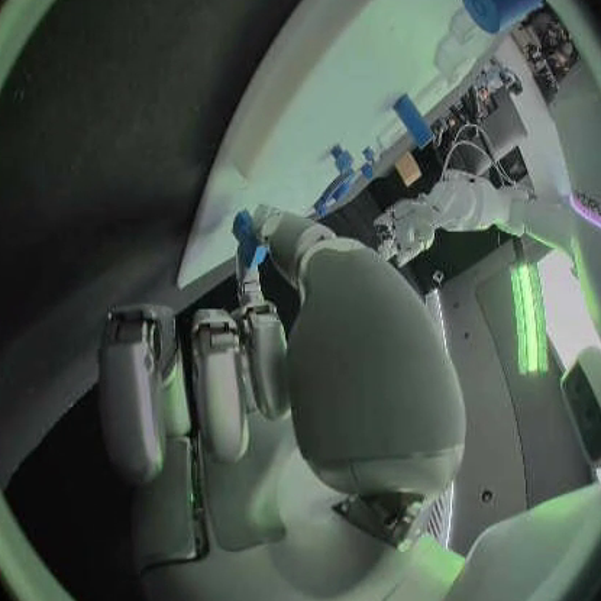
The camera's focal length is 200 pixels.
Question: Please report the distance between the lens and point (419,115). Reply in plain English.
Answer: Point (419,115) sits 11.1 cm from the camera.

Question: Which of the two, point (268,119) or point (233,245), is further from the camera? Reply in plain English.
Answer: Comparing how far point (268,119) and point (233,245) are from the camera, the farther is point (233,245).

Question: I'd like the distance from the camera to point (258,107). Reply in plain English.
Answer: In this image, the depth of point (258,107) is roughly 6.2 cm.

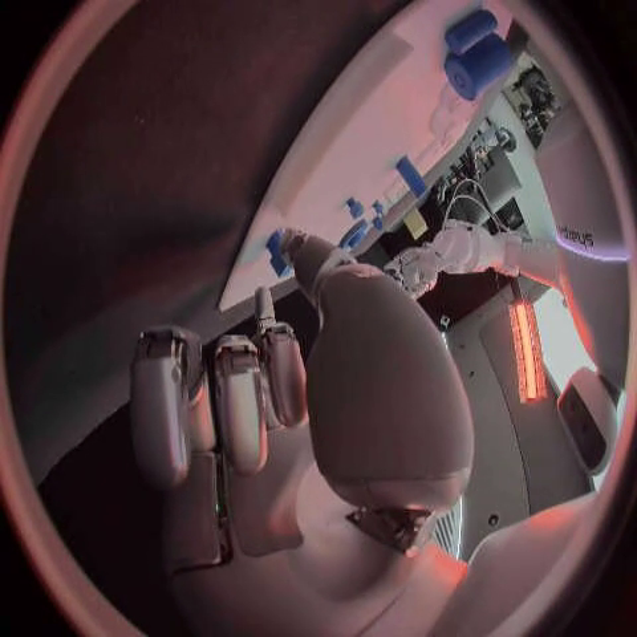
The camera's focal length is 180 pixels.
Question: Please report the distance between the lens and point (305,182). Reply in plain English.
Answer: Point (305,182) sits 9.2 cm from the camera.

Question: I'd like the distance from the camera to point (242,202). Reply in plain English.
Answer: In this image, the depth of point (242,202) is roughly 9.8 cm.

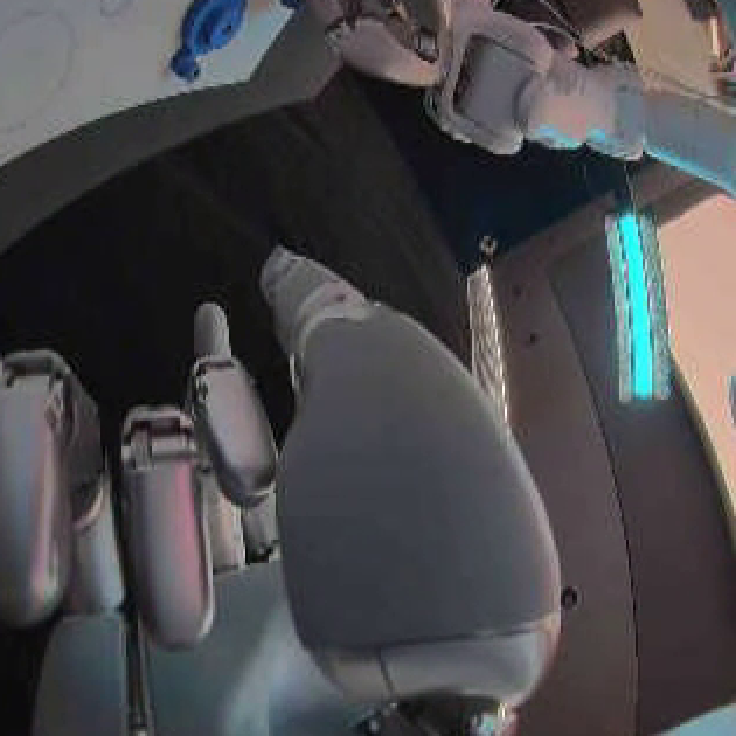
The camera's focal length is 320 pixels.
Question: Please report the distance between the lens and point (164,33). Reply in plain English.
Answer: Point (164,33) sits 14.8 cm from the camera.

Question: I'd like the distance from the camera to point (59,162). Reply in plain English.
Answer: In this image, the depth of point (59,162) is roughly 15.0 cm.

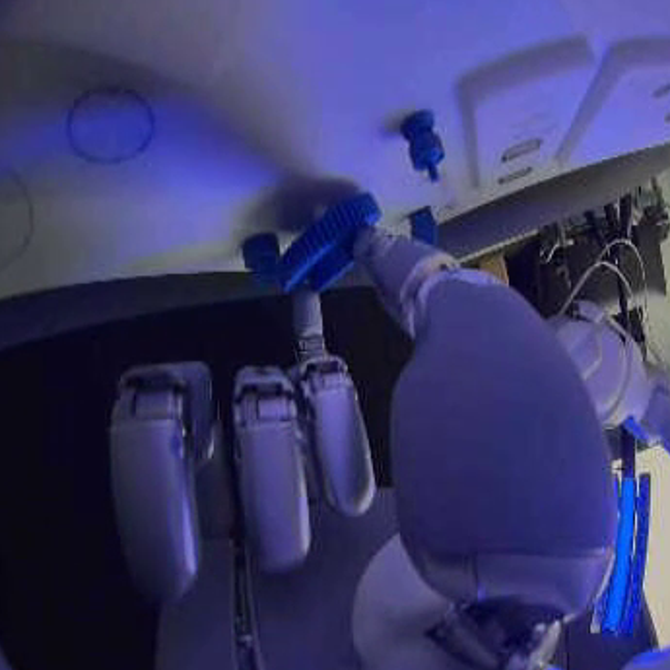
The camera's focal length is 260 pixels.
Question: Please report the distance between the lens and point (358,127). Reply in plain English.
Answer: Point (358,127) sits 8.4 cm from the camera.

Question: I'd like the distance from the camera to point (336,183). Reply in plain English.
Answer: In this image, the depth of point (336,183) is roughly 12.0 cm.

